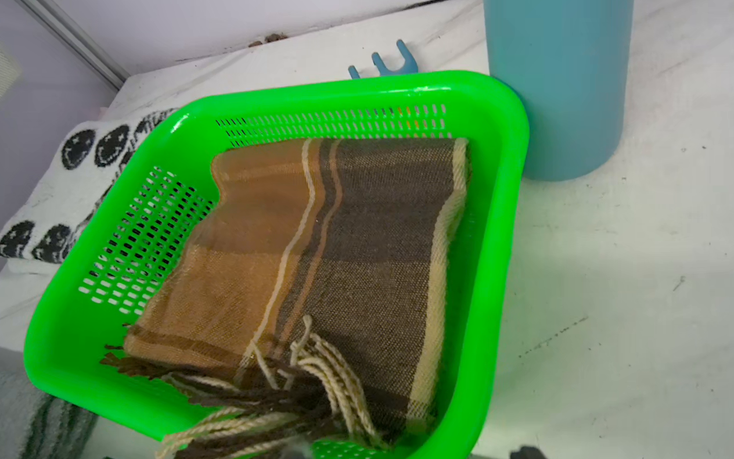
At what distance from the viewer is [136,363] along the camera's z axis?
32.6 centimetres

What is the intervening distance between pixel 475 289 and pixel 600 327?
113 mm

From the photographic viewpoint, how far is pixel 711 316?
8.67 inches

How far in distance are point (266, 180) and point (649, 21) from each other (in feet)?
1.272

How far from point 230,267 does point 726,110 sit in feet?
1.373

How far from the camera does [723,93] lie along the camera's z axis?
28.7 centimetres

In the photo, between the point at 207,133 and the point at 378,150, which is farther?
the point at 207,133

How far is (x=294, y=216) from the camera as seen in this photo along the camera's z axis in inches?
13.77

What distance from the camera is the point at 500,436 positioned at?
0.789 ft

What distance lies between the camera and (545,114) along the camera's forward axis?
0.261 metres

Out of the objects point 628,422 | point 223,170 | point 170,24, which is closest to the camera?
point 628,422

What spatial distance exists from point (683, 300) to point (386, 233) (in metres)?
0.204

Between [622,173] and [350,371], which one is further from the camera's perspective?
[622,173]

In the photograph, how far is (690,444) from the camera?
196 millimetres

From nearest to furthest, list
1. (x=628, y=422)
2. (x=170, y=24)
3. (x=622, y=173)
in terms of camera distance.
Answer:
(x=628, y=422), (x=622, y=173), (x=170, y=24)

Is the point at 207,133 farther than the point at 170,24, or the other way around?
the point at 170,24

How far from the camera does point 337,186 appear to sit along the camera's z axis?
333 millimetres

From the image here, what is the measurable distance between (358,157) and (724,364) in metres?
0.279

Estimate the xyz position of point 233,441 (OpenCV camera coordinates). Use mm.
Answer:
(-67, 102, 203)

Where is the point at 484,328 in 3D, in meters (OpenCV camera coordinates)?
(0.059, 0.046, 0.189)

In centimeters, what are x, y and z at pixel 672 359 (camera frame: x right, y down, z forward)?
(18.9, 7.5, 21.9)

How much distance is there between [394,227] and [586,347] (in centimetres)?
15.4

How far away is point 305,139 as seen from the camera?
35.8cm
